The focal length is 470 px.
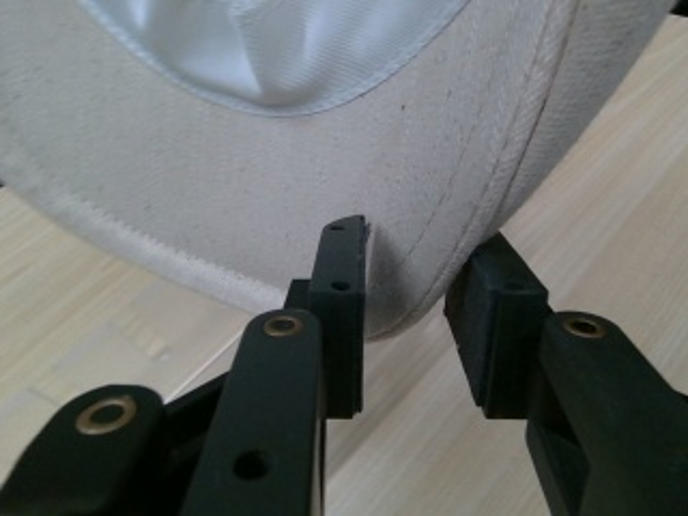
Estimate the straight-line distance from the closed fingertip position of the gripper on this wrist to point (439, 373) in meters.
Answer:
0.130

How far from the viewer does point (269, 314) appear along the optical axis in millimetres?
80

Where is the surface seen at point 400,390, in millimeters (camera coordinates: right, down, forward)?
(28, 64, 226)

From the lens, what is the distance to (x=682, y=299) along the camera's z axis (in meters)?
0.214

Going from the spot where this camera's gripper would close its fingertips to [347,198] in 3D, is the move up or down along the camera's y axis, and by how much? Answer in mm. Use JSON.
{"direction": "up", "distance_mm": 20}

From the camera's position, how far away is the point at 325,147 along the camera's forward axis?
14.5 cm

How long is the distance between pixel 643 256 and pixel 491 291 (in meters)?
0.200

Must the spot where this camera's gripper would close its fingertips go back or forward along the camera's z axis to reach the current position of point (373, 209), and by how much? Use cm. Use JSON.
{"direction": "forward", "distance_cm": 2.0}

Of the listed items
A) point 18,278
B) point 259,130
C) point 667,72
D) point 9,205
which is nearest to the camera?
point 259,130

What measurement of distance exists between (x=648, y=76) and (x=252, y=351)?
13.83 inches

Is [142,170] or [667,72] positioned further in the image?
[667,72]

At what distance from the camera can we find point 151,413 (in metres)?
0.063

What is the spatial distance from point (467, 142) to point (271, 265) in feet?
0.318

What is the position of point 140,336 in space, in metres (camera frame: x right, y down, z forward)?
(-0.119, 0.046, 0.283)

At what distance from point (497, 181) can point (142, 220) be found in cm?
14.6

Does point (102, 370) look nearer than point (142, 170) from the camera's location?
No

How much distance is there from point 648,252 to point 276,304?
194 millimetres

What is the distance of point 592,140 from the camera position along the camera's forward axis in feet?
0.933

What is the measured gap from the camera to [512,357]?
0.268ft

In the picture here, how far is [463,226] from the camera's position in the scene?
0.093m

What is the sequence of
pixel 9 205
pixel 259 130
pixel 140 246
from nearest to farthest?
pixel 259 130 → pixel 140 246 → pixel 9 205

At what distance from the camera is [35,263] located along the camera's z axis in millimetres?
343

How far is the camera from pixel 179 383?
0.830 ft

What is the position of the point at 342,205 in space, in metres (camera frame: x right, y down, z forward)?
(0.000, -0.016, 0.143)

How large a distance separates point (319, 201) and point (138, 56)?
8.7 centimetres

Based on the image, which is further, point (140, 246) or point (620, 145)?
point (620, 145)

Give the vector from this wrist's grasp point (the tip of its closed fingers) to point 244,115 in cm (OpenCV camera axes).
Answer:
(-5.2, -5.2, 5.4)
